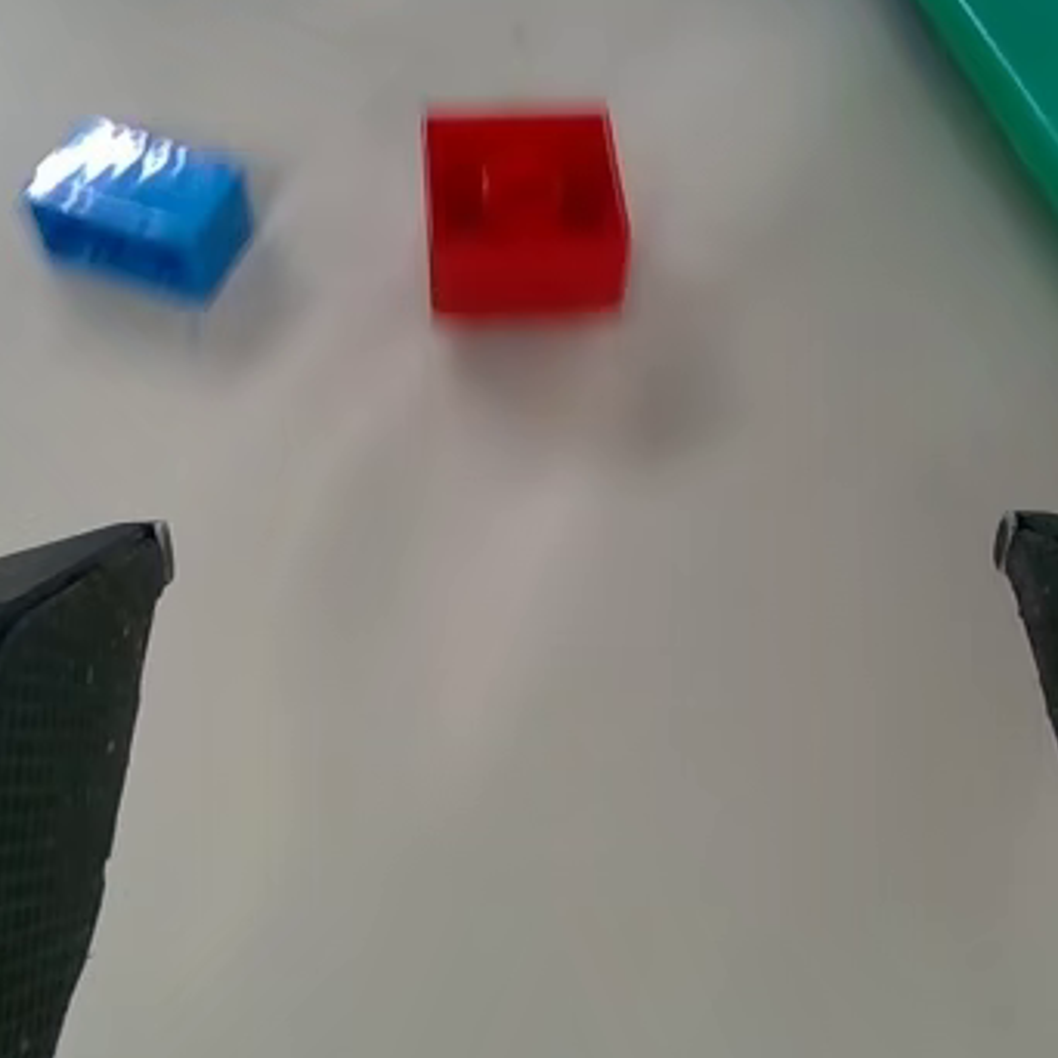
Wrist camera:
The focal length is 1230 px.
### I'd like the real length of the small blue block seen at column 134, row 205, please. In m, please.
0.035 m.

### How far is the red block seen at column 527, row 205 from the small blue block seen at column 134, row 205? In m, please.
0.064 m.

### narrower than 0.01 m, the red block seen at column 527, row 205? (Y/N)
N.

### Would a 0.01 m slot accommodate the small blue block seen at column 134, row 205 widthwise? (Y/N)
N.

